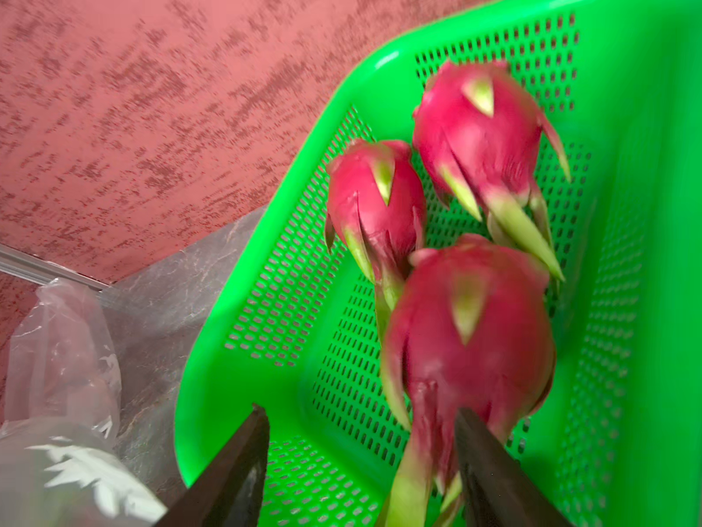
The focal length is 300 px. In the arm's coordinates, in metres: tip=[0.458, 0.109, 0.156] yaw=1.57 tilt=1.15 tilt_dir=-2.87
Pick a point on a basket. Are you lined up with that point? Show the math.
Basket: at (625, 68)
Where the gripper would land if lowered straight down: (416, 440)
Error right in the image ≈ 0.157 m
Error up in the image ≈ 0.198 m
Image right, in the arm's axes = (cos(yaw), sin(yaw)) = (cos(1.57), sin(1.57)) = (0.001, 1.000)
Image up, in the arm's axes = (-sin(yaw), cos(yaw)) = (-1.000, 0.001)
Move = error right × image right + error up × image up = 0.157 × (0.001, 1.000) + 0.198 × (-1.000, 0.001) = (-0.198, 0.157) m
Goal = tip + move = (0.458, 0.109) + (-0.198, 0.157) = (0.260, 0.266) m
Distance to move = √((-0.198)² + 0.157²) = 0.253 m
Lined up (within 0.02 m)? 0.253 ≥ 0.02, so no
